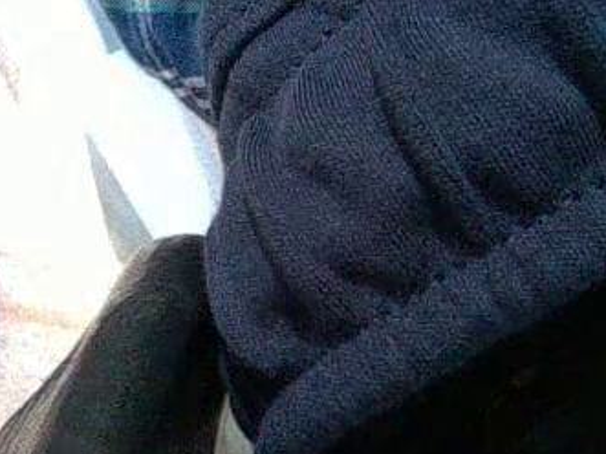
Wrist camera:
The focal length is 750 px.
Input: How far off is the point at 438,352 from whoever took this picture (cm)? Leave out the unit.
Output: 6.7
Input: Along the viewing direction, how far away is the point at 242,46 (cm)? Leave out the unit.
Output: 8.8
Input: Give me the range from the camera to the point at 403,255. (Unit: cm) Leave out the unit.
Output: 6.9
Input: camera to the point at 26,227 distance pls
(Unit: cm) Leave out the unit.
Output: 68.0
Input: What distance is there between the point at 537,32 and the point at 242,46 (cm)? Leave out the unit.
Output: 3.7
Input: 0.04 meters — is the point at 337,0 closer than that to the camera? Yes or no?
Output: No.
